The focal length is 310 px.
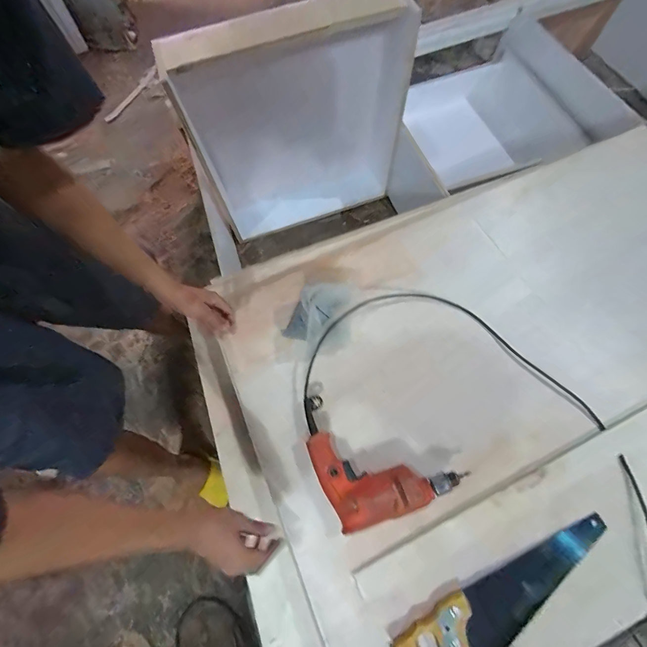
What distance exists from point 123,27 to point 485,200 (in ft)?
6.828

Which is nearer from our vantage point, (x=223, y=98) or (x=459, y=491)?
(x=459, y=491)

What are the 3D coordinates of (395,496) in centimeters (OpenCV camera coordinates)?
(11.8, 28.3, 51.3)

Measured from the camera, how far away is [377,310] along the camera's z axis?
67.4cm

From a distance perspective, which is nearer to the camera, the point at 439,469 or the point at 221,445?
the point at 439,469

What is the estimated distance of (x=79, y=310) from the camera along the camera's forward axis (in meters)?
0.557

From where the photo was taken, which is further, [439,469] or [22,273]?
[439,469]

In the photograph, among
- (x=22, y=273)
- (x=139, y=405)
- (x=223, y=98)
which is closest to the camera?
(x=22, y=273)

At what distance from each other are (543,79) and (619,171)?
0.699m

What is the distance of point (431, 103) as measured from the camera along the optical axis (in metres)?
1.589

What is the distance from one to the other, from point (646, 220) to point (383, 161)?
0.814 m

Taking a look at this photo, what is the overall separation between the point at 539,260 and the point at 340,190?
83.1 centimetres

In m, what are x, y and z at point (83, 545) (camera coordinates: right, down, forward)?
(-0.250, 0.232, 0.328)

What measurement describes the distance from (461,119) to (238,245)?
47.37 inches

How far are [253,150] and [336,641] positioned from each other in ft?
5.590

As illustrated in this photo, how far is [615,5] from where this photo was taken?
1545mm

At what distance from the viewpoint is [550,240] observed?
96.1 centimetres

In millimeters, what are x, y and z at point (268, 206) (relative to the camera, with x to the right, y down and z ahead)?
(-275, -585, 1565)

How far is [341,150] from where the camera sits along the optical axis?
1328 millimetres

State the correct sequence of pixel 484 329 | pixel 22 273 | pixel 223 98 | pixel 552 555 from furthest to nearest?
pixel 223 98, pixel 484 329, pixel 552 555, pixel 22 273

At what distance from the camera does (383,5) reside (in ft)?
2.678

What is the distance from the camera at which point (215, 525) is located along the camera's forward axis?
438 millimetres

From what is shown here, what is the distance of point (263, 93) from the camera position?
138.3cm
